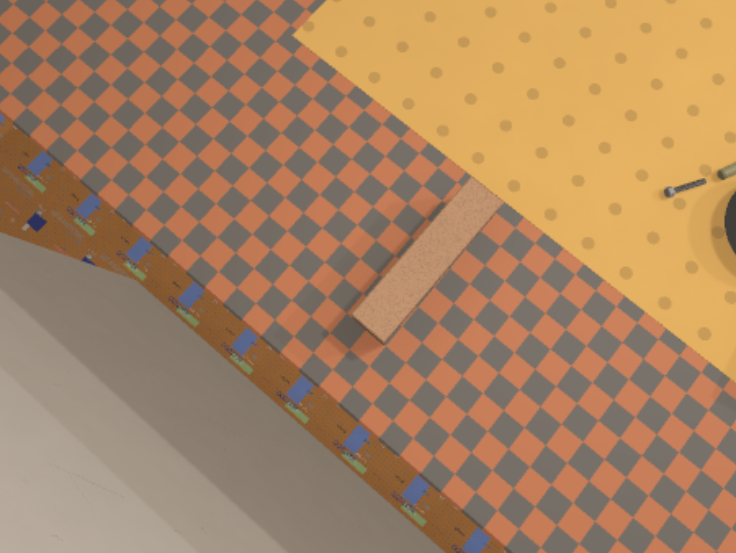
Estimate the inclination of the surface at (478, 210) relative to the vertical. approximately 90 degrees
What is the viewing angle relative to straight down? approximately 10 degrees
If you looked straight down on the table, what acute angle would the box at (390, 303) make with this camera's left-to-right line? approximately 49 degrees
